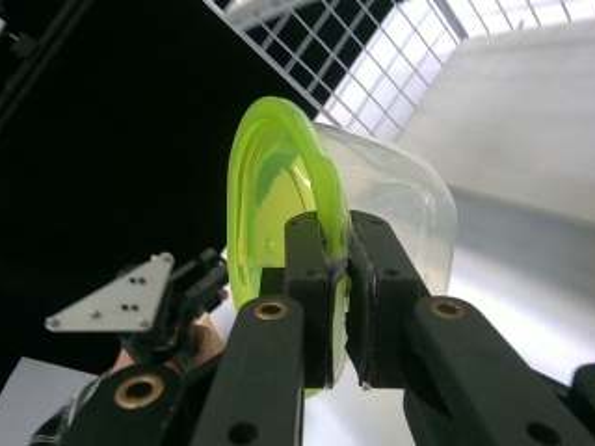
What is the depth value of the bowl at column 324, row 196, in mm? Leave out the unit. 110
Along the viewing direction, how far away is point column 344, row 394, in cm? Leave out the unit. 30.1
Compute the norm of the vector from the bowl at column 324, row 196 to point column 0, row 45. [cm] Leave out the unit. 111.6
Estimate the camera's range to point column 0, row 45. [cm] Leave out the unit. 90.5
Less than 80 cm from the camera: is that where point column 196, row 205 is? Nope
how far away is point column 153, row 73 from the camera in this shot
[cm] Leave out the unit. 106.7
